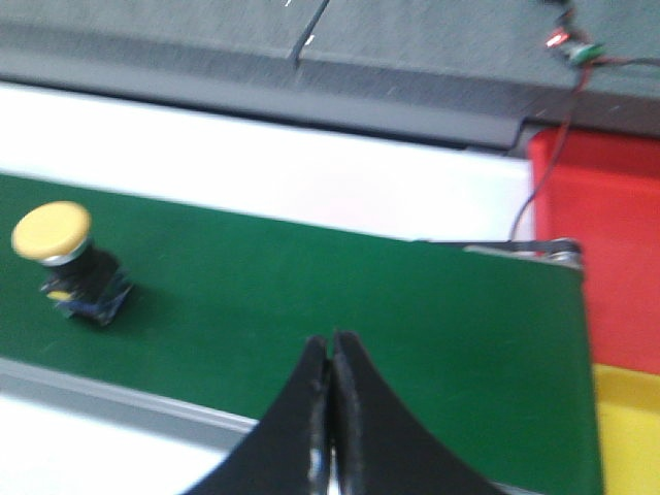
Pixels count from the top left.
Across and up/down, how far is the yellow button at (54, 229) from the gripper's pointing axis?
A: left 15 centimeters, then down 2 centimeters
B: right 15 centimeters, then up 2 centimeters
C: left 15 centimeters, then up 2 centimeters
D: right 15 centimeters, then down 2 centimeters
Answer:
A
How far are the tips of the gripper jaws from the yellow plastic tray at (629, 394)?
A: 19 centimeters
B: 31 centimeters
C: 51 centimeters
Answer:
B
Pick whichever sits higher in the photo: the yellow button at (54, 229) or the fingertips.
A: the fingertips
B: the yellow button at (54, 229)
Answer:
B
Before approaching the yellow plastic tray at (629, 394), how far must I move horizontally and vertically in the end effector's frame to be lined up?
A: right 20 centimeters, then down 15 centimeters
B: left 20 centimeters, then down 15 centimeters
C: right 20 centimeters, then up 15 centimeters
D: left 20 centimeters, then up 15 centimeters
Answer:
A
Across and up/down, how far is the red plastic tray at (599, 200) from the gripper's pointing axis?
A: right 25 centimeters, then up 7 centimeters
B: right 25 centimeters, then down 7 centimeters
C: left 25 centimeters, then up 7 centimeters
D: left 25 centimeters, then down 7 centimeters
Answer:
B
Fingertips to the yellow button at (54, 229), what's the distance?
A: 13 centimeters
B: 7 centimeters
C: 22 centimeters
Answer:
C
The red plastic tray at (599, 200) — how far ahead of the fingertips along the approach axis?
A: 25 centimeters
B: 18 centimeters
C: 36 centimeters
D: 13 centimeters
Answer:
C
